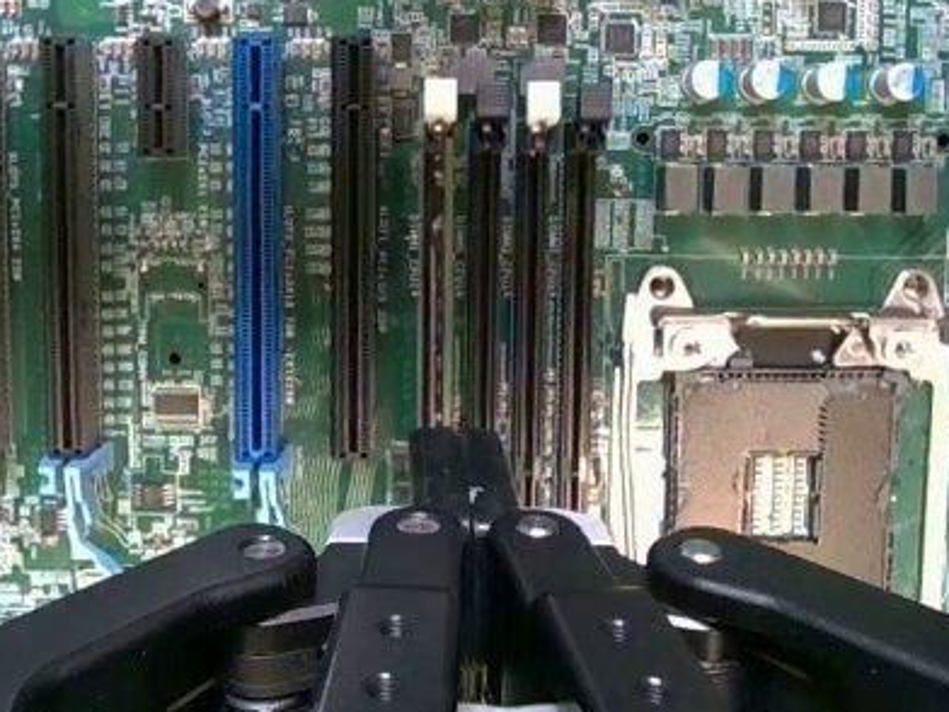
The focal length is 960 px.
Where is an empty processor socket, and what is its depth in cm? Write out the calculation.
Location: (783, 468)
Opposite edges: (676, 473), (889, 479)
Apparent size = sqrt((889 - 676)^2 + (479 - 473)^2) = 213 px
Physical size ≈ 4.8 cm
Depth = focal length * physical size / apparent size = 960 * 4.8 / 213 = 21.6 cm
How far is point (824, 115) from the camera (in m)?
0.207
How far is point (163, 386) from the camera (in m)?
0.213
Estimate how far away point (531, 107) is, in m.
0.189
